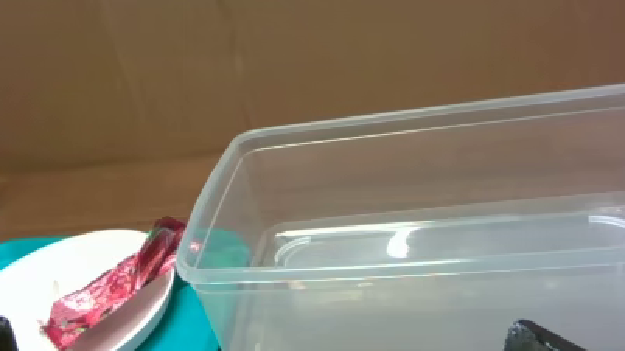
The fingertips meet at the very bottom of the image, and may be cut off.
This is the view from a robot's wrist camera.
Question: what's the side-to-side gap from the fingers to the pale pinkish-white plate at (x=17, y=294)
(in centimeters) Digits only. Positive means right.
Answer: -21.4

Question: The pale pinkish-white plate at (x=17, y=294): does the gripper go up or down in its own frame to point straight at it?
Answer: down

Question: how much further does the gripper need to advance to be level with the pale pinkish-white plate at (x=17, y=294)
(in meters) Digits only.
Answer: 0.283

